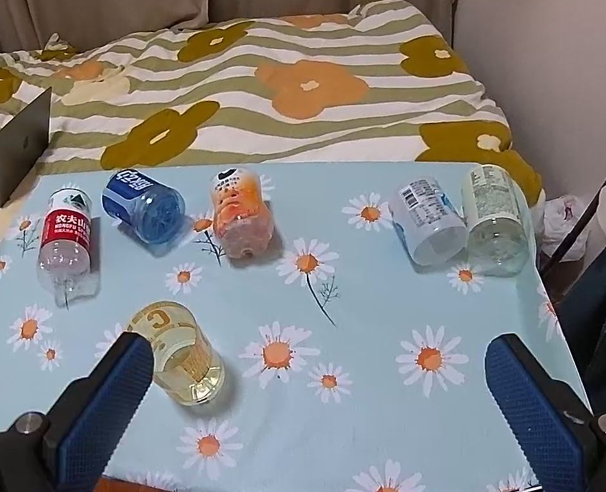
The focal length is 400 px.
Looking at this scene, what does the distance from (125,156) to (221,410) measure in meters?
0.73

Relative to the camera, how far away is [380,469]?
0.27m

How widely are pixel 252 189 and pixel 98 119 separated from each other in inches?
32.56

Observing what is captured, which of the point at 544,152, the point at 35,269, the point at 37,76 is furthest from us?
the point at 37,76

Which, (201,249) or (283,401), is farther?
(201,249)

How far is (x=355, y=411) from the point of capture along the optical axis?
306 mm

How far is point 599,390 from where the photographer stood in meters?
0.31

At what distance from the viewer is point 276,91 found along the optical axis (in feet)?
3.09

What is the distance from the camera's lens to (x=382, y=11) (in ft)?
4.03

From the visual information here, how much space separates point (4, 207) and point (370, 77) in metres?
1.01

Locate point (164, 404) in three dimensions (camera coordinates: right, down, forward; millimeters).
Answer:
(-122, 140, 316)

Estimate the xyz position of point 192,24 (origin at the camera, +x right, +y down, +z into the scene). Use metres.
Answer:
(-0.432, -0.845, 1.317)

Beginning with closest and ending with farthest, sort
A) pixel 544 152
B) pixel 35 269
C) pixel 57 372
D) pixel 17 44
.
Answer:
pixel 57 372 → pixel 35 269 → pixel 544 152 → pixel 17 44

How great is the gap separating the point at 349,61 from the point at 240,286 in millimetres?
887

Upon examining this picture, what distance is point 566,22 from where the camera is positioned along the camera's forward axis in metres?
0.66

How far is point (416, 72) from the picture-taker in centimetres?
97.6

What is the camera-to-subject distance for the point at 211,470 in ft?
0.91

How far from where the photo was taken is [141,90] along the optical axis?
1059mm

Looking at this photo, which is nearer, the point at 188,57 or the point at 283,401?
the point at 283,401

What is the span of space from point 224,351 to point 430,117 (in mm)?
627

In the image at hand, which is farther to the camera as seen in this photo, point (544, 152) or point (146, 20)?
point (146, 20)

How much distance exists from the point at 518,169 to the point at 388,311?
398mm

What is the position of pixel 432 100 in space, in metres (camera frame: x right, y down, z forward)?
(0.308, -0.347, 0.872)
